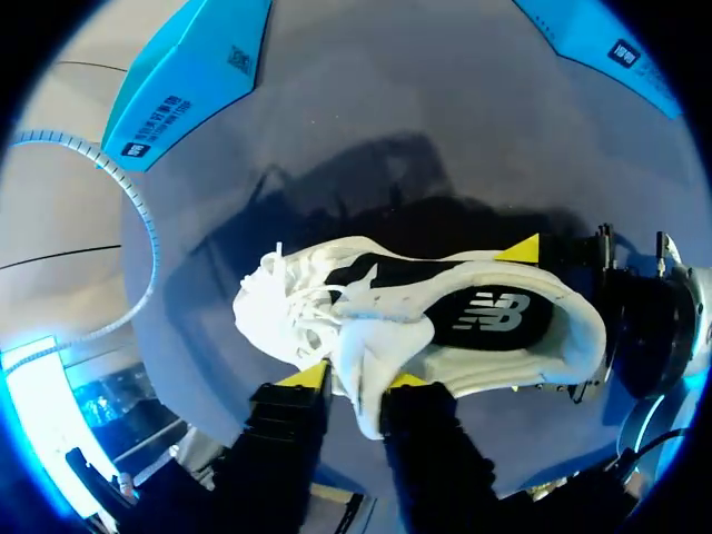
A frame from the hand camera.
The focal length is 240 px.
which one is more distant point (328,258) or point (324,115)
Point (324,115).
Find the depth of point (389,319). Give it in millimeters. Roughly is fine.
Approx. 105 mm.
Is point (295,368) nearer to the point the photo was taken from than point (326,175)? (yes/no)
No.
